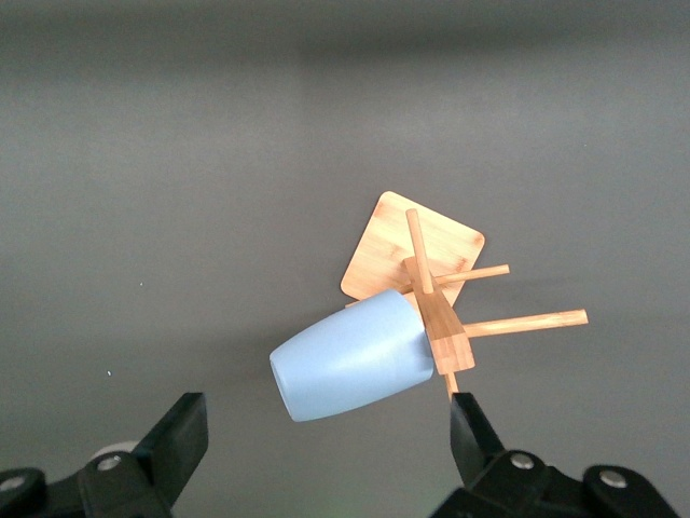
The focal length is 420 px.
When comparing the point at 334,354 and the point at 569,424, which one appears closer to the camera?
the point at 334,354

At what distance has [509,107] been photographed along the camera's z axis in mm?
563

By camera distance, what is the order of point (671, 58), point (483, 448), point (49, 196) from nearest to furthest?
1. point (483, 448)
2. point (671, 58)
3. point (49, 196)

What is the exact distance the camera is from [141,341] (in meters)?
0.652

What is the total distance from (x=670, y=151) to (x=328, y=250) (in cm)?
48.5

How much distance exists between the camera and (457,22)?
1.805ft

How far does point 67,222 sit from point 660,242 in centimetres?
86.5

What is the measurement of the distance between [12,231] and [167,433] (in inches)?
27.50

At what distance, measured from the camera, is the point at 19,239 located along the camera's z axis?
0.638 meters

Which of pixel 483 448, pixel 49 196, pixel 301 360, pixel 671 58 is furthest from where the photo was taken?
pixel 49 196

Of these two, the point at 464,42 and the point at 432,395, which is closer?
the point at 464,42

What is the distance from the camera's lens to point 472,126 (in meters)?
0.570

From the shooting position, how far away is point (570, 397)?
621 mm

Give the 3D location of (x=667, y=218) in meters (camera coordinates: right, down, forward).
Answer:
(0.443, -0.058, 0.572)

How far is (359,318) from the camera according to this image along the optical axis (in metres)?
0.309

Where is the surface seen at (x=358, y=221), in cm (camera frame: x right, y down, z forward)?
(1.5, -5.6, 60.0)

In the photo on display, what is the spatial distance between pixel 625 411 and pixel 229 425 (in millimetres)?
610

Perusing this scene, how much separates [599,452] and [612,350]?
0.164 metres

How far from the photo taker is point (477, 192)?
0.583 meters

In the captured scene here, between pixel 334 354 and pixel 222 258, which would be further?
pixel 222 258

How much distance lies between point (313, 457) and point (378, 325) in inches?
17.96

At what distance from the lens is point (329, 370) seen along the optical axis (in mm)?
287

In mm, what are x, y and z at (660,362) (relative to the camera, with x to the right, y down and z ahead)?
(457, 148, 604)
